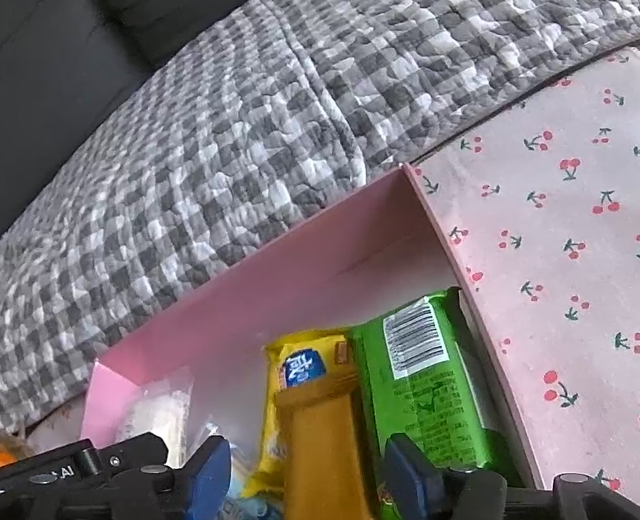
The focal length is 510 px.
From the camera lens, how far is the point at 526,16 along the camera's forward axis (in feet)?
0.91

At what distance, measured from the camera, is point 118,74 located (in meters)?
0.73

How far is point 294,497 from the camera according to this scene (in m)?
0.18

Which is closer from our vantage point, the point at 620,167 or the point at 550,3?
the point at 620,167

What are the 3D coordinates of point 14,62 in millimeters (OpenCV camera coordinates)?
(-518, -360, 717)

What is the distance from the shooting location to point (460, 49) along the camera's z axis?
11.53 inches

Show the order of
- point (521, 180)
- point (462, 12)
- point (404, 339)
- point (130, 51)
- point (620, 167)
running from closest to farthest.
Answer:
point (404, 339)
point (620, 167)
point (521, 180)
point (462, 12)
point (130, 51)

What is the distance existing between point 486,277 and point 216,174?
195 mm

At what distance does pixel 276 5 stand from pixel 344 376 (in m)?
0.53

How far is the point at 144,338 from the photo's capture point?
1.044ft

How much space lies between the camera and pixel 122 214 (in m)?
0.39

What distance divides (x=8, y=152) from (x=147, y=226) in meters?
0.61

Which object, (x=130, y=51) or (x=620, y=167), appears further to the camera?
(x=130, y=51)

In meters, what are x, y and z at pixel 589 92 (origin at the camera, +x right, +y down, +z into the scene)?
(0.159, -0.104, 0.261)

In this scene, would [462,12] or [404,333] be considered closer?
[404,333]

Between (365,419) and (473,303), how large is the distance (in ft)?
0.20

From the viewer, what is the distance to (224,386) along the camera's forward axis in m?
0.30

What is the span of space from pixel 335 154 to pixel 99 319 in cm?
21.5

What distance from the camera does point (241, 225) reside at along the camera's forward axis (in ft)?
1.07

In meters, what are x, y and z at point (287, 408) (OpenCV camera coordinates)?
(-0.014, 0.065, 0.215)

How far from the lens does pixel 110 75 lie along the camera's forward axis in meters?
0.73

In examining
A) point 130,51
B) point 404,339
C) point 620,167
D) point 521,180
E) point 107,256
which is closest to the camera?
point 404,339

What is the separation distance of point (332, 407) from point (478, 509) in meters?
0.13
